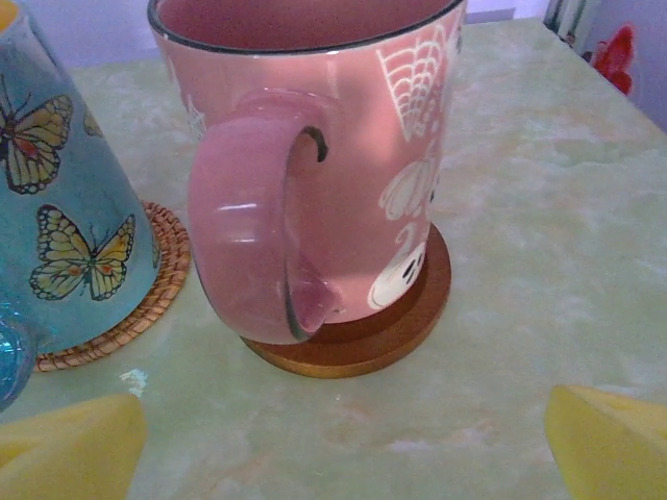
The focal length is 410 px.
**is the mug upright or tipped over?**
It's standing upright.

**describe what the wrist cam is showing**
A pink mug with white Halloween-style designs and a blue butterfly-patterned vessel sit on coasters on a green marbled surface, with yellow gripper tips at the bottom corners.

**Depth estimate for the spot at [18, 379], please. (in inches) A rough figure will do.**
6 inches, roughly.

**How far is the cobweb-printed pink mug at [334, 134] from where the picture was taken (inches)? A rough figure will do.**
About 4 inches.

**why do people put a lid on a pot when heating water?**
It traps heat so the water boils sooner.

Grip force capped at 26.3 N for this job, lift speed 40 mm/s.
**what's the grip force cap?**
26.3 N

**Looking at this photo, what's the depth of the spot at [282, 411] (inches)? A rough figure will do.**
About 6 inches.

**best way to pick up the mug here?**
Grip the handle, keep it level.

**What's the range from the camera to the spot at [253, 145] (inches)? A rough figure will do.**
3 inches, roughly.

